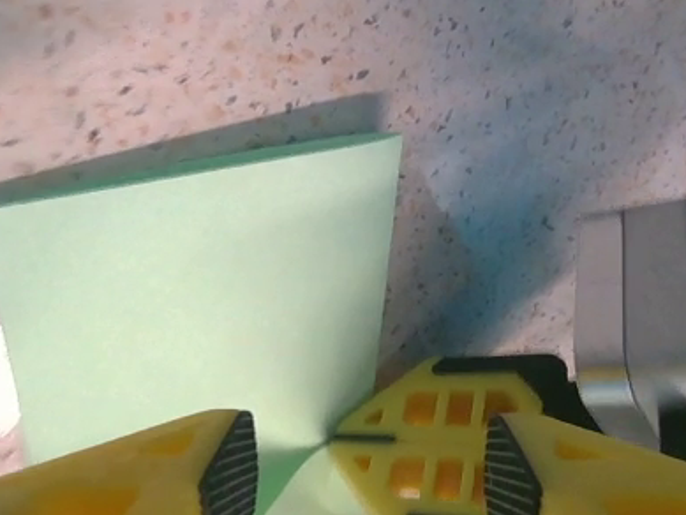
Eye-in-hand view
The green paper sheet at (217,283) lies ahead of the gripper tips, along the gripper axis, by 6.6 cm.
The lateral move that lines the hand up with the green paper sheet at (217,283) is 3.6 cm to the left.
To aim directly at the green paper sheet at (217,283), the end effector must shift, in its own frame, down.
